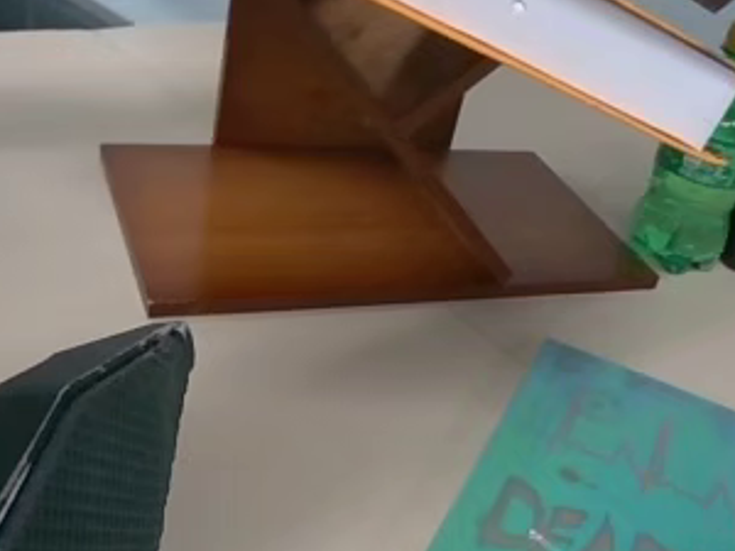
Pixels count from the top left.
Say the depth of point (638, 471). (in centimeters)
about 38.9 cm

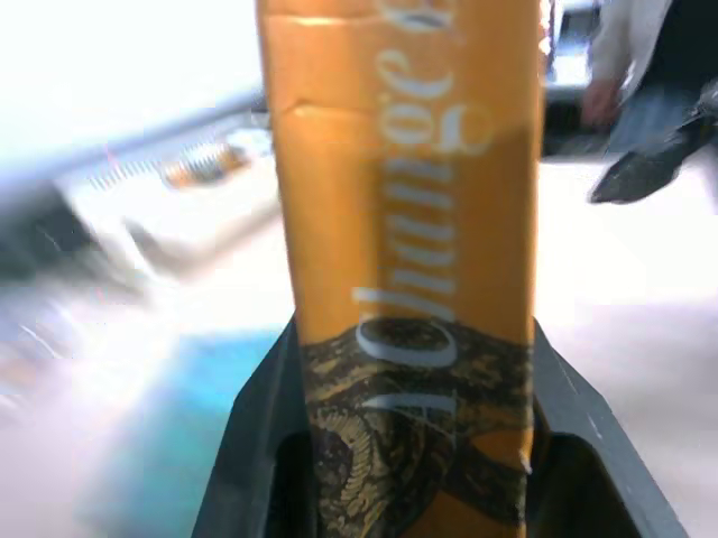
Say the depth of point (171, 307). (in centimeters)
about 47.5 cm

